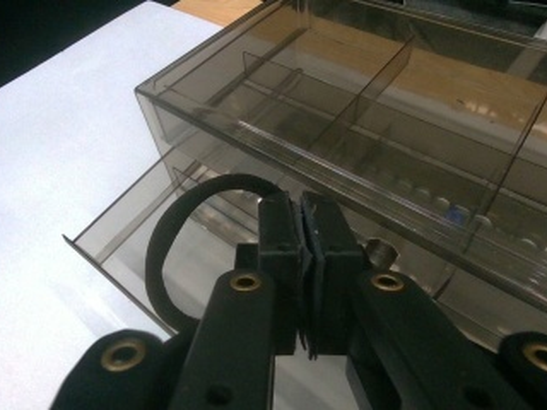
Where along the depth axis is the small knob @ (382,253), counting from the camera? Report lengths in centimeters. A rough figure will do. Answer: 13
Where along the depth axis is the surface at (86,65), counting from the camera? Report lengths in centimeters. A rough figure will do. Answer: 38
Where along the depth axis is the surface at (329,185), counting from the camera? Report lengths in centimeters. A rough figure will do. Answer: 14
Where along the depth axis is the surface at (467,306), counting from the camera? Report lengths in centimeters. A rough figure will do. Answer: 13
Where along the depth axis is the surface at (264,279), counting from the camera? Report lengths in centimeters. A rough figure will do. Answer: 8
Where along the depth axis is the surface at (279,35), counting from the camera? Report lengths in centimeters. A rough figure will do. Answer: 23
